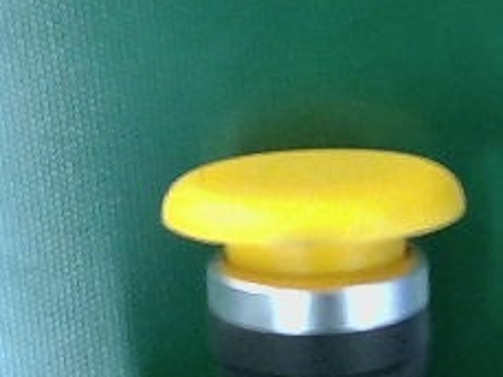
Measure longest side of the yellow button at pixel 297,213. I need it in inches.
1.6 in
